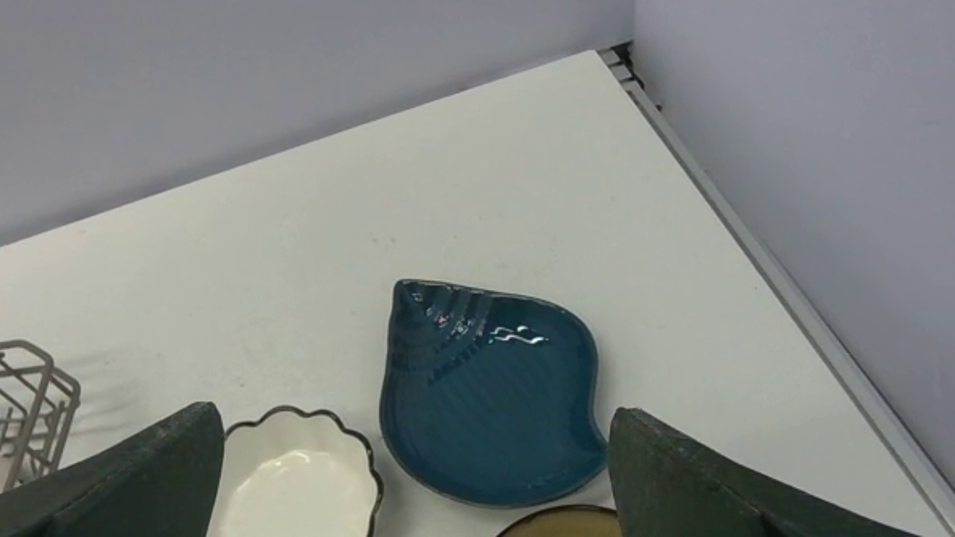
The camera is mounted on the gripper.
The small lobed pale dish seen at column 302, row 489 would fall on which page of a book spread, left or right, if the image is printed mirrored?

right

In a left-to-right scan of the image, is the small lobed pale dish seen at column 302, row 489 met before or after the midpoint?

before

